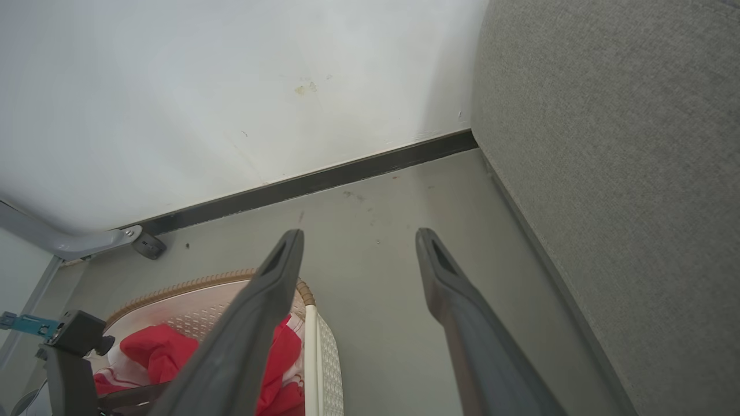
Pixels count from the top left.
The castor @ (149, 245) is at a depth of 0.595 m.
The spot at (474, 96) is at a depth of 0.399 m.
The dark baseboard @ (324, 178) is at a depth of 0.590 m.
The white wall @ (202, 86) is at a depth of 0.425 m.
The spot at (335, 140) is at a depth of 0.527 m.
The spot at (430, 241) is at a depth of 0.101 m.
